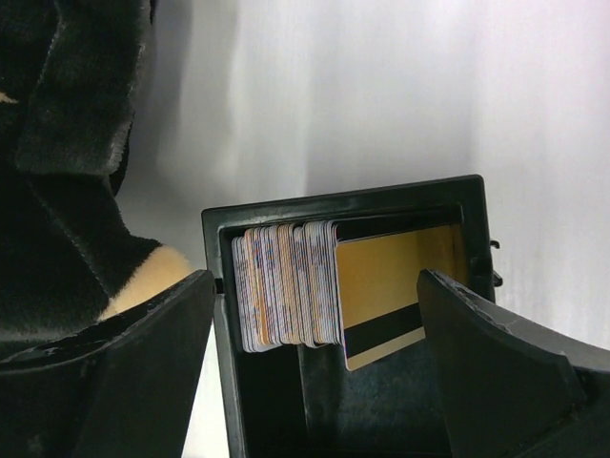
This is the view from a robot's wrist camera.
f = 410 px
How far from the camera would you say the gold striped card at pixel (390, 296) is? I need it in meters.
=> 0.186 meters
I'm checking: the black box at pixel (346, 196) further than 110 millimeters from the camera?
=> yes
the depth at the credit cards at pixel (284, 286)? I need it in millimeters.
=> 184 millimeters
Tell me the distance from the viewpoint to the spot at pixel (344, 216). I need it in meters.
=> 0.175 meters
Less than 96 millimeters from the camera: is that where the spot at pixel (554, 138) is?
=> no
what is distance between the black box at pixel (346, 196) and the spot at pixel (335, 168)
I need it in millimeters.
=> 79 millimeters
